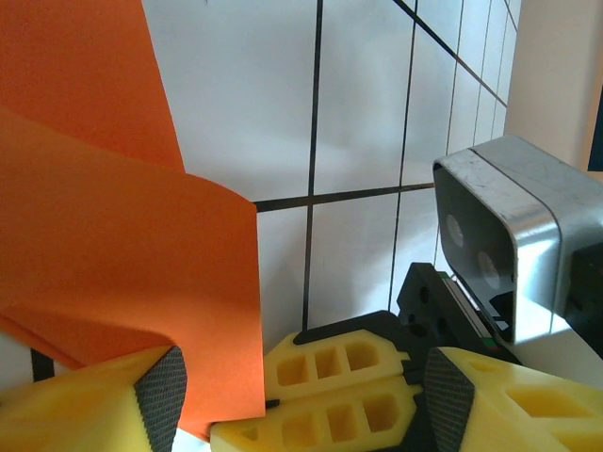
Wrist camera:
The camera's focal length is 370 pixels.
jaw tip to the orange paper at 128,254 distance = 5 cm
